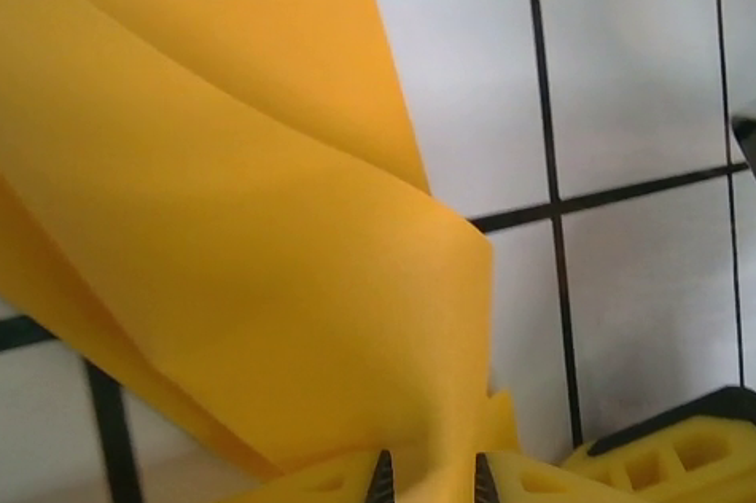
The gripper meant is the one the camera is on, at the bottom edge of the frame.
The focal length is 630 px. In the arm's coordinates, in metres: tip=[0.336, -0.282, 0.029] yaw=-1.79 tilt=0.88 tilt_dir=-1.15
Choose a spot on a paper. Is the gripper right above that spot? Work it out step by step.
Paper: pixel (239, 185)
Going straight down, the gripper lands at: (434, 479)
Error right in the picture ~ -0.033 m
Error up in the picture ~ 0.041 m
Picture right, in the arm's axes = (cos(yaw), sin(yaw)) = (cos(-1.79), sin(-1.79)) = (-0.217, -0.976)
Picture up, in the arm's axes = (-sin(yaw), cos(yaw)) = (0.976, -0.217)
Move = error right * picture right + error up * picture up = -0.033 * (-0.217, -0.976) + 0.041 * (0.976, -0.217) = (0.047, 0.023) m
Goal = tip + move = (0.336, -0.282) + (0.047, 0.023) = (0.383, -0.259) m
Length of the move = sqrt(0.047**2 + 0.023**2) = 0.052 m
Lined up (within 0.02 m)? 0.052 >= 0.02, so no
